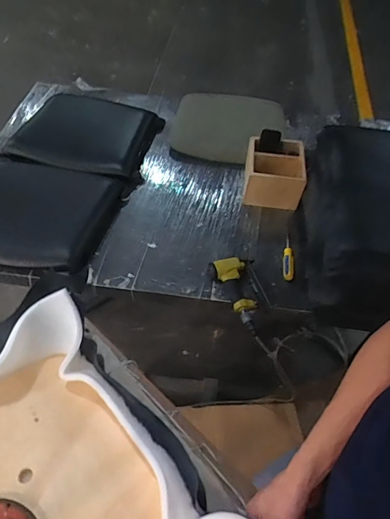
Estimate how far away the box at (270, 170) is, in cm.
145.1
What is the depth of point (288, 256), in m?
1.27
